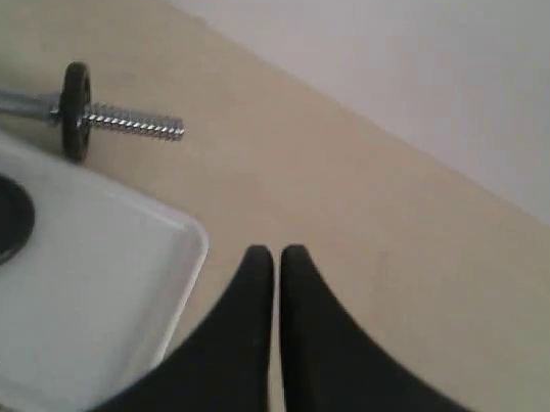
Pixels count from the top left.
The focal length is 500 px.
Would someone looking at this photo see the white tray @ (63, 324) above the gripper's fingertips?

no

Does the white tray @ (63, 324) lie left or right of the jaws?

left

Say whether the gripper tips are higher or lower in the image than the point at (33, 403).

higher

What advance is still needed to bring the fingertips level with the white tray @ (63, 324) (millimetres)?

207 millimetres

